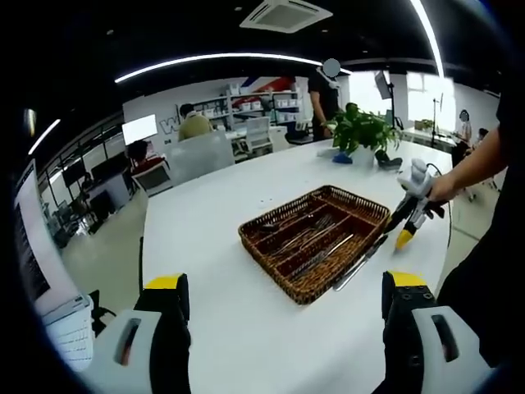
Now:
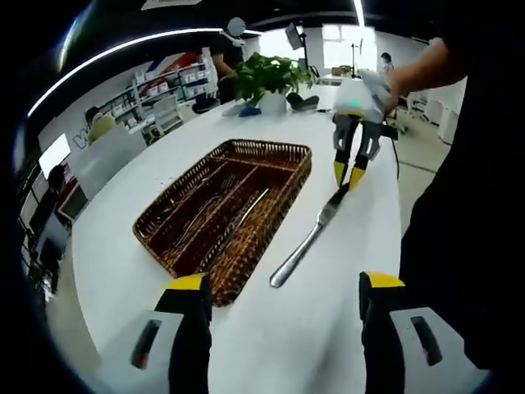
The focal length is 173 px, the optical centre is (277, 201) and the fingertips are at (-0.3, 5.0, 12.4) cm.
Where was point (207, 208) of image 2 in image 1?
[304, 235]
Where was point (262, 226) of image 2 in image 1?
[346, 261]
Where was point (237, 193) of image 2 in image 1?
[332, 231]
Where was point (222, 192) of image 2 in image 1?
[317, 226]
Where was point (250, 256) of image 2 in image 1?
[332, 277]
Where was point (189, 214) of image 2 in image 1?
[289, 235]
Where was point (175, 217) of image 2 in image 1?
[280, 234]
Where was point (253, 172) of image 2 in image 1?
[346, 219]
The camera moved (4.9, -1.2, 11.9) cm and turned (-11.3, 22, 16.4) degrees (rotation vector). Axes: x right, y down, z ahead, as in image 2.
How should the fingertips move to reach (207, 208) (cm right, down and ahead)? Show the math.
Same point in image 1: (304, 235)
Lens distortion: too large to triangulate
Depth by eye ≈ 33.0 cm
Right of the camera ≈ -14.3 cm
Down from the camera ≈ 1.3 cm
From the fingertips = (right, down, depth) - fingertips = (-14.3, 1.3, 33.0) - (-0.3, 5.0, 12.4) = (-14.0, -3.7, 20.6) cm
Between the fingers? no
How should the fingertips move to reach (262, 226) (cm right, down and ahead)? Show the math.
Same point in image 1: (346, 261)
Lens distortion: too large to triangulate
Depth by eye ≈ 23.1 cm
Right of the camera = (x - centre x) · depth / focal length = (262 - 277) · 23.1 / 173 = -2.0 cm
Down from the camera = (y - centre y) · depth / focal length = (226 - 201) · 23.1 / 173 = 3.3 cm
From the fingertips = (right, down, depth) - fingertips = (-2.0, 3.3, 23.1) - (-0.3, 5.0, 12.4) = (-1.7, -1.7, 10.7) cm
Between the fingers? no
